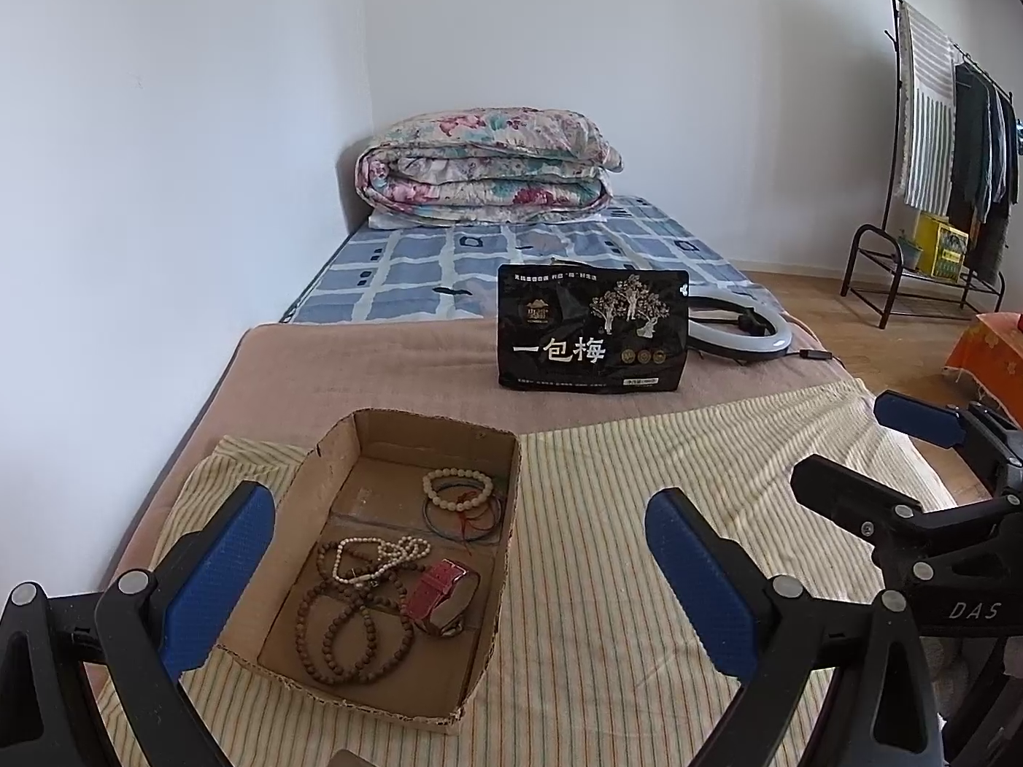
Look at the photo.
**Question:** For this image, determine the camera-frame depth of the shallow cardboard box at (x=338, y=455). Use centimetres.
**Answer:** Approximately 40.7 cm.

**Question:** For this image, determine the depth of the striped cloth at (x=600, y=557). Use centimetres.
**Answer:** Approximately 33.8 cm.

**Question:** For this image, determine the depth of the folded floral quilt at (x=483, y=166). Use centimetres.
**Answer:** Approximately 114.5 cm.

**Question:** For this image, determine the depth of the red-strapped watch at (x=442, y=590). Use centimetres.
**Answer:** Approximately 26.7 cm.

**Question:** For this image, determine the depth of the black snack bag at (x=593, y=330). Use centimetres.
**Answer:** Approximately 51.8 cm.

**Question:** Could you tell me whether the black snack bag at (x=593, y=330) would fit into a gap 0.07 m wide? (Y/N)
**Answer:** N.

